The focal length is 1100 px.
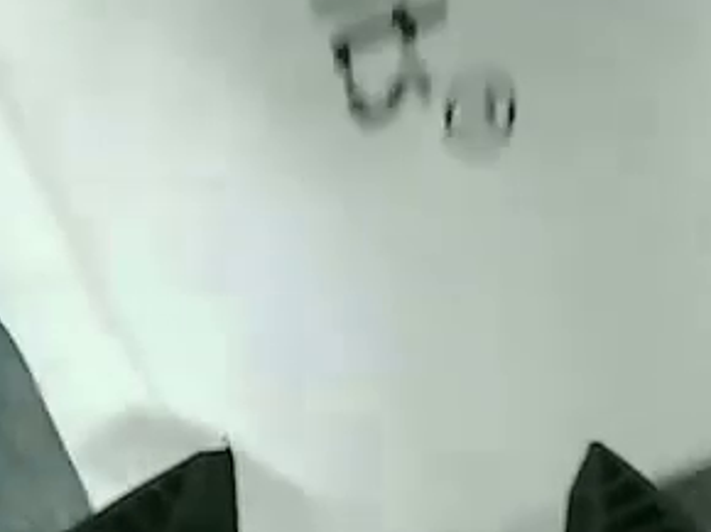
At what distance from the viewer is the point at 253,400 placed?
0.196 meters

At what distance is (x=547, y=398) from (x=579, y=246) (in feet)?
0.094

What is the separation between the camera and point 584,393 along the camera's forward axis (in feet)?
0.658

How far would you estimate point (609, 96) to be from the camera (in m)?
0.186

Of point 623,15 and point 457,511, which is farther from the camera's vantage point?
point 457,511

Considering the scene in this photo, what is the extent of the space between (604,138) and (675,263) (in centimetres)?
2.6

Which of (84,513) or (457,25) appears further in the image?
(84,513)

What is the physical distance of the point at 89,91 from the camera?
0.181 meters

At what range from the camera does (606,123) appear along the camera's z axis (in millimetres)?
187

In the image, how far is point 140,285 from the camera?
190 millimetres

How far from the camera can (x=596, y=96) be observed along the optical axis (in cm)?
18.6

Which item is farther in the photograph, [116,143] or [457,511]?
[457,511]

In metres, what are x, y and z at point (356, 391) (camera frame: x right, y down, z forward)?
(0.000, 0.022, 0.197)

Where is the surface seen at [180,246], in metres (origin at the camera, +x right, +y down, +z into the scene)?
(-0.030, -0.003, 0.189)

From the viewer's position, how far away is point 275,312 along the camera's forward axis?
0.192 meters

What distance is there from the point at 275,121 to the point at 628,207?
0.203 ft

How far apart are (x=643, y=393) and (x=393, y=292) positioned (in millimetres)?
49

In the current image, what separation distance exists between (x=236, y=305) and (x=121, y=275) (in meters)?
0.021

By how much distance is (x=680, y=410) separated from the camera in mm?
202

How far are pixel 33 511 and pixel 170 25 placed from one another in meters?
0.093

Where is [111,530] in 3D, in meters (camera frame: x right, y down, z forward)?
(-0.025, 0.027, 0.113)
